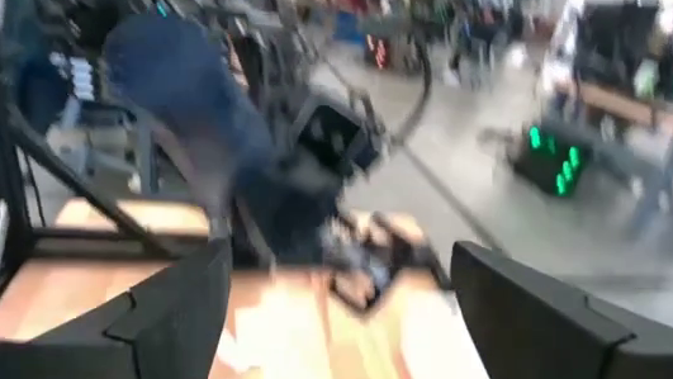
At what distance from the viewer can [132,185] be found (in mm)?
2217

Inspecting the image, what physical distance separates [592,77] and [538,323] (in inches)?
161.42

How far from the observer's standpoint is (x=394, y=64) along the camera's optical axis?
589.5 cm

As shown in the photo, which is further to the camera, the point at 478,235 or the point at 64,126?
the point at 478,235

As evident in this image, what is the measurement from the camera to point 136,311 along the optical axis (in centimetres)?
6.4

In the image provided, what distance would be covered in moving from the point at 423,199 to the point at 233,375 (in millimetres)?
2626

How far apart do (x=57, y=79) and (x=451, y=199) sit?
101.07 inches

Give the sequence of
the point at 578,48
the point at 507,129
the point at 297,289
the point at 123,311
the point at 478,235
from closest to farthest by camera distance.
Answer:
the point at 123,311, the point at 297,289, the point at 478,235, the point at 578,48, the point at 507,129

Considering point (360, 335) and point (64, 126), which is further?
point (64, 126)

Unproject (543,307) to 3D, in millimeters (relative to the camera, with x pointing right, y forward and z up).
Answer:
(36, 75, -21)

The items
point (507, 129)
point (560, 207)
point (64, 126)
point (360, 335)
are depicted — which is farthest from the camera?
point (507, 129)

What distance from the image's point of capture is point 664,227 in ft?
10.814

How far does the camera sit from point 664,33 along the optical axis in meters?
3.265

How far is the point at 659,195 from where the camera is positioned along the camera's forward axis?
303.6 cm

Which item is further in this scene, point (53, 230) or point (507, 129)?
point (507, 129)

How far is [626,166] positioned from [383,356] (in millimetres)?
3260

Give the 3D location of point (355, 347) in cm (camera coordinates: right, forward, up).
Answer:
(2.7, 61.2, -23.4)

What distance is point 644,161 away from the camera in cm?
304.0

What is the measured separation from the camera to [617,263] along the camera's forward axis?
272.1cm

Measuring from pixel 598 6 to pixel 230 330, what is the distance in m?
4.131

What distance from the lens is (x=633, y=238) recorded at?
10.046 feet

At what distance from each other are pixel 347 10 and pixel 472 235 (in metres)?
4.093

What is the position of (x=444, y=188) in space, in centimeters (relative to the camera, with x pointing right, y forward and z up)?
(83.0, 327.2, 1.0)
